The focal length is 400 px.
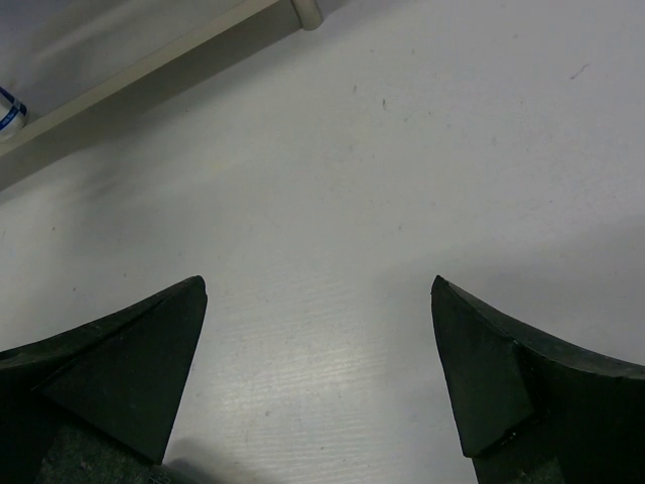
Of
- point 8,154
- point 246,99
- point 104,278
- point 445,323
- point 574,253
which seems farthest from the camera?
point 8,154

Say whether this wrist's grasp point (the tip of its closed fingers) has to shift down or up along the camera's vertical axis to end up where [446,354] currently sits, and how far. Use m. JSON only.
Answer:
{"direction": "down", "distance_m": 0.019}

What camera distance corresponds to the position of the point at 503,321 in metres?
0.100

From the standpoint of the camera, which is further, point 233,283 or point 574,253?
point 233,283

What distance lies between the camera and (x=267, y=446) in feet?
0.872

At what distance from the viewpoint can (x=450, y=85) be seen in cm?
33.5

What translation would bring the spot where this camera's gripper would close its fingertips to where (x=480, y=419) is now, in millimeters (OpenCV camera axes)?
(43, 27, -50)

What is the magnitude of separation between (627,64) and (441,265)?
205 mm

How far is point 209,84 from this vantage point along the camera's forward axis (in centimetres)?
44.4

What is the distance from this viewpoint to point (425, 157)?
1.031ft

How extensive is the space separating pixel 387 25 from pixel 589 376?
1.320ft

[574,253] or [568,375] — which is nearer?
[568,375]

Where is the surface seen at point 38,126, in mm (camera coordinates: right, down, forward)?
(-310, -120, 416)

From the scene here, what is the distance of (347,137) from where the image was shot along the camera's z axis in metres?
0.348

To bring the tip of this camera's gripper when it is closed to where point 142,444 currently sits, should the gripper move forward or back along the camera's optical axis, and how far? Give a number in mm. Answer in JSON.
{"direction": "back", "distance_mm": 47}

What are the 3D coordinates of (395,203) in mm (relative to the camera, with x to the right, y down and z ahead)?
(50, -28, 307)

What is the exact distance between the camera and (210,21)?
376mm

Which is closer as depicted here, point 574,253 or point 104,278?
point 574,253

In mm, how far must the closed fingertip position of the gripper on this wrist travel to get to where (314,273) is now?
157

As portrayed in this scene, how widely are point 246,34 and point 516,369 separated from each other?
481mm

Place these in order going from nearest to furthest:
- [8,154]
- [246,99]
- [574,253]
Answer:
[574,253], [246,99], [8,154]

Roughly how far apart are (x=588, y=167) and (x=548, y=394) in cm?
25.7

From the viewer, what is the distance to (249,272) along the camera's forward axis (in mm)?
325

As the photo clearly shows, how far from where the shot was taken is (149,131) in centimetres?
44.5

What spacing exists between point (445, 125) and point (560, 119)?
82mm

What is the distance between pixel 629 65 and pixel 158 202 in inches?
16.37

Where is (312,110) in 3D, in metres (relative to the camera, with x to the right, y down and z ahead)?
(-0.017, -0.123, 0.375)
